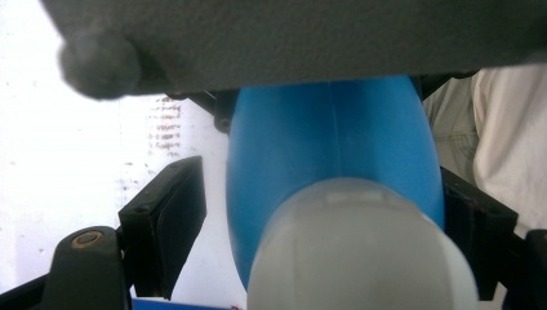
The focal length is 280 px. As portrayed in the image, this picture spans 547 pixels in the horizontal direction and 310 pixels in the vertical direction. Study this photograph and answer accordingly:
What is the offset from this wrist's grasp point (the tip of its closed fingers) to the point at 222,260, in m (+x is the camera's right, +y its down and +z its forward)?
(-0.073, 0.125, 0.235)

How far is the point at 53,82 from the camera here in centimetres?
34.7

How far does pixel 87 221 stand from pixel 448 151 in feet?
1.65

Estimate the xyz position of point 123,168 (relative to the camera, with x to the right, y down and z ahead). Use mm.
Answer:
(-187, 17, 349)

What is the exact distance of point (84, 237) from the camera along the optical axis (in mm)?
68

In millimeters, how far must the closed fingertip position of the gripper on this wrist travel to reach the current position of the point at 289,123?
47

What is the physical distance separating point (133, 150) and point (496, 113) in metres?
0.44

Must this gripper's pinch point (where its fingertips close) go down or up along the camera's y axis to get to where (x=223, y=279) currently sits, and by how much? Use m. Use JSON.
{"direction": "down", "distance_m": 0.150}

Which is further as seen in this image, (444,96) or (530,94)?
(444,96)

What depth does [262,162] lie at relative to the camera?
68 mm

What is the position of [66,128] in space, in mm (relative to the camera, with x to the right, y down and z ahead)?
(-261, -33, 351)

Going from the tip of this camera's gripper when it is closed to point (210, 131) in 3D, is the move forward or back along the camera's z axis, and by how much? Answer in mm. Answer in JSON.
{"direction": "forward", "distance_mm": 222}

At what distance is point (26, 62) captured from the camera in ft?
1.14

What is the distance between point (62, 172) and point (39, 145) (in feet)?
0.15

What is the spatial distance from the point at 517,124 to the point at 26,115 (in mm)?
601

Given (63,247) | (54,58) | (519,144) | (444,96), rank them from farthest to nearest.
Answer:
(444,96), (54,58), (519,144), (63,247)

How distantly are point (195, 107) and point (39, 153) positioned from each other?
217mm

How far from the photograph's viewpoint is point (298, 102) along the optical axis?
68mm

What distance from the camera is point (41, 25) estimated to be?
342mm

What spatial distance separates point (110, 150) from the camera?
348 millimetres

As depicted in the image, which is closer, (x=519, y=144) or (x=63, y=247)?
(x=63, y=247)

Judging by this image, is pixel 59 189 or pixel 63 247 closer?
pixel 63 247

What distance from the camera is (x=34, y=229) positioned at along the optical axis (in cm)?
36.8

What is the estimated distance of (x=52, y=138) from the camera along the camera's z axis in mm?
354

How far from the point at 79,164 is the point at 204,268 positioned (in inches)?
8.13

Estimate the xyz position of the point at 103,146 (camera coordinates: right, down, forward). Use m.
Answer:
(-0.211, -0.010, 0.348)

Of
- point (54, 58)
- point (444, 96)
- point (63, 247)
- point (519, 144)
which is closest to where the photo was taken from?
point (63, 247)
